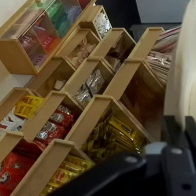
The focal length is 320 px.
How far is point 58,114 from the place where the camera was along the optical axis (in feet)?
2.568

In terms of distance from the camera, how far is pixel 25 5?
88.9cm

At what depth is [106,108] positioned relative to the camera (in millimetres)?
708

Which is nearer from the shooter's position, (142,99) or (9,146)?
(9,146)

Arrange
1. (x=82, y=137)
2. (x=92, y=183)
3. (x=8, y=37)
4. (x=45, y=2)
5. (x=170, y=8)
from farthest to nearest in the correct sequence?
(x=170, y=8), (x=45, y=2), (x=8, y=37), (x=82, y=137), (x=92, y=183)

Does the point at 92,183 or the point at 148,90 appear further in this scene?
the point at 148,90

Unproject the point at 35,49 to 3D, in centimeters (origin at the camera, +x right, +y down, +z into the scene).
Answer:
(-15.5, -12.3, 82.4)

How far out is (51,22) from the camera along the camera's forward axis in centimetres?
86.7

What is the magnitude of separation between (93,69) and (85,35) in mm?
222

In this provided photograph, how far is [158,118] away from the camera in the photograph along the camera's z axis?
86.9cm

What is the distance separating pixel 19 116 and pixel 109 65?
29.1 centimetres

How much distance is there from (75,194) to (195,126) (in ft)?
0.248

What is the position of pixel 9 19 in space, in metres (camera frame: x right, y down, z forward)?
(-0.229, -0.203, 0.853)

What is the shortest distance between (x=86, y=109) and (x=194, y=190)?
636 mm

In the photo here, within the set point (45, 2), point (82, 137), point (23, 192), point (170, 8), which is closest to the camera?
point (23, 192)

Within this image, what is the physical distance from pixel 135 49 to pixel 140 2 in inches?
88.38

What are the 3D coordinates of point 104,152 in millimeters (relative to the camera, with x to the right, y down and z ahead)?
(14, 115, 675)

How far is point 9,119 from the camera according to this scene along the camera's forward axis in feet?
2.640

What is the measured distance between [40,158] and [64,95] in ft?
0.724

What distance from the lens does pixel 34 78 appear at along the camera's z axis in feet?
3.078

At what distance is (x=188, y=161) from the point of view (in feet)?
0.377

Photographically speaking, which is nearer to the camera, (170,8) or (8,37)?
(8,37)

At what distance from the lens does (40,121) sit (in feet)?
2.451
